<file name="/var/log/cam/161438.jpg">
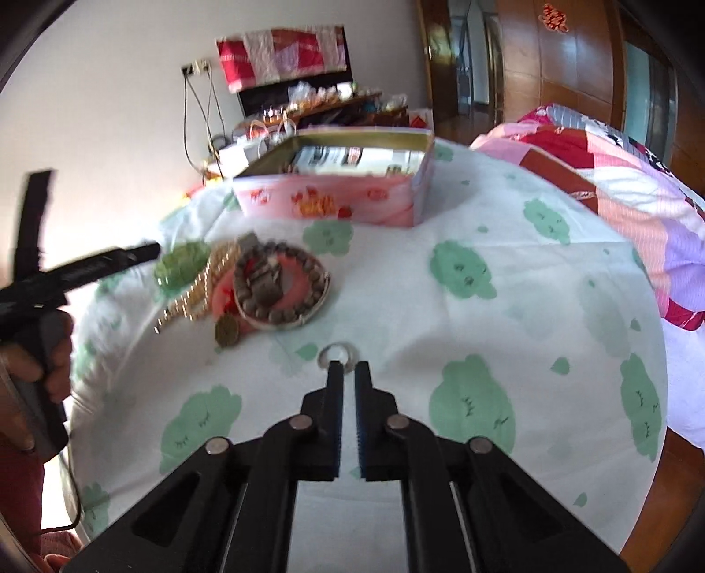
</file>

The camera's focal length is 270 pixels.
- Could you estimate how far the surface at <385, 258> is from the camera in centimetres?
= 19.8
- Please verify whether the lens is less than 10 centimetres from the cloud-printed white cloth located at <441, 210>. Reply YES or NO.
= NO
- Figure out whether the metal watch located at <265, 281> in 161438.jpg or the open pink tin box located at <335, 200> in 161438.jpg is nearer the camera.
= metal watch
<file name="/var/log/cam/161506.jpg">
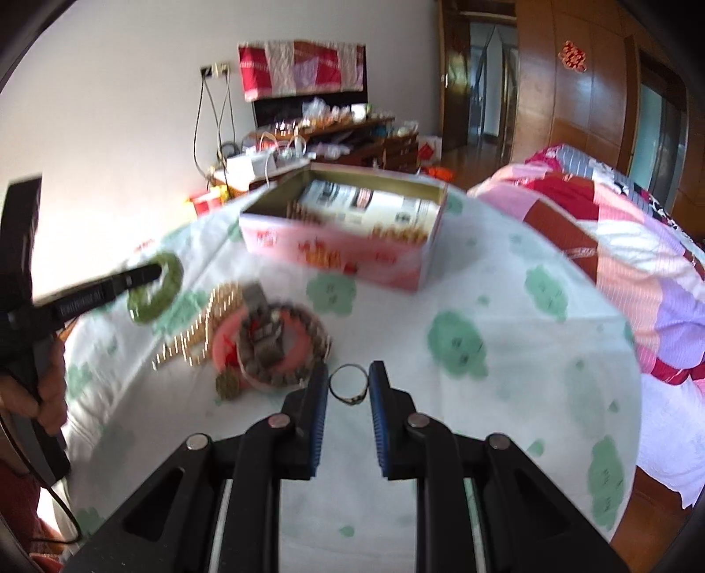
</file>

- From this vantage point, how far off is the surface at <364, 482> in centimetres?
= 12.4
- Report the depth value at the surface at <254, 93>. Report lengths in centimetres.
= 101.3
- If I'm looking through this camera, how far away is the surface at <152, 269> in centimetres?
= 17.9
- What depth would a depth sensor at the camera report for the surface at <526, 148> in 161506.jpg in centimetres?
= 201.6
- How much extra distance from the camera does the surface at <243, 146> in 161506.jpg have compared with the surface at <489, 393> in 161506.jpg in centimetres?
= 113.8
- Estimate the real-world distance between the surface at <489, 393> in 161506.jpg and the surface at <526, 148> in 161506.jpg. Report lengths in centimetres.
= 310.5
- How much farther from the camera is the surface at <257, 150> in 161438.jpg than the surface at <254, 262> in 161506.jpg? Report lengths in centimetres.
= 72.0
